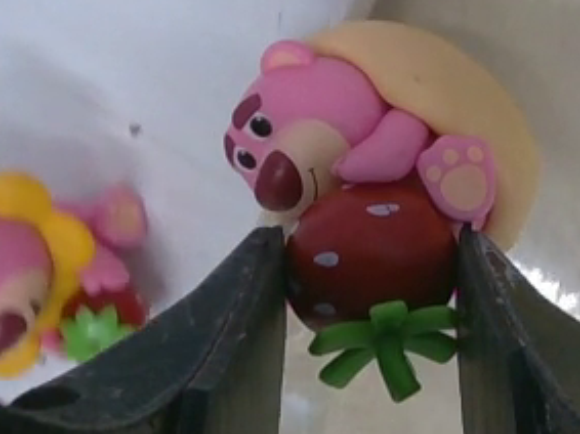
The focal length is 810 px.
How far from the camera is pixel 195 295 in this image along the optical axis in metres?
0.110

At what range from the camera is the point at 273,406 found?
0.126m

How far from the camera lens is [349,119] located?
0.478 ft

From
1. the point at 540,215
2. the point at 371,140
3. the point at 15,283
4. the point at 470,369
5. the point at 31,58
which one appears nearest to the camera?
the point at 470,369

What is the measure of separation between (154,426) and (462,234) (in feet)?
0.275

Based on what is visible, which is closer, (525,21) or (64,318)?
(64,318)

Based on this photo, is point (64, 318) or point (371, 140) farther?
point (64, 318)

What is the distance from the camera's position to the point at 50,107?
21.6cm

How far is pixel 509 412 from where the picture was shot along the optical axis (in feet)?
0.283

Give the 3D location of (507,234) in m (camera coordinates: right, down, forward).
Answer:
(0.042, 0.003, 0.152)

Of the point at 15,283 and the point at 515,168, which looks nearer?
the point at 515,168

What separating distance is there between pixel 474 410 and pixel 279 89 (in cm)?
6.8

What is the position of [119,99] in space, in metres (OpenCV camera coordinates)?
(-0.042, -0.030, 0.207)

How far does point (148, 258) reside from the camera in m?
0.215

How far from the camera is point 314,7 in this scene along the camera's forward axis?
0.182 m

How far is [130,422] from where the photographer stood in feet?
0.210

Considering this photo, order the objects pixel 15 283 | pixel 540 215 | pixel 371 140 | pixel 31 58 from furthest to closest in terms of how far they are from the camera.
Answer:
pixel 540 215 → pixel 31 58 → pixel 15 283 → pixel 371 140

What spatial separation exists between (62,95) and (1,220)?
1.81 inches

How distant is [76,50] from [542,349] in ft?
0.514

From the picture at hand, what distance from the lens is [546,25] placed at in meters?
0.224

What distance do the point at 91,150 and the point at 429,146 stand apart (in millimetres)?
103

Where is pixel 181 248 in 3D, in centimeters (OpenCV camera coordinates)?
(-2.7, 0.8, 21.1)

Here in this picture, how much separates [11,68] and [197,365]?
0.155 metres
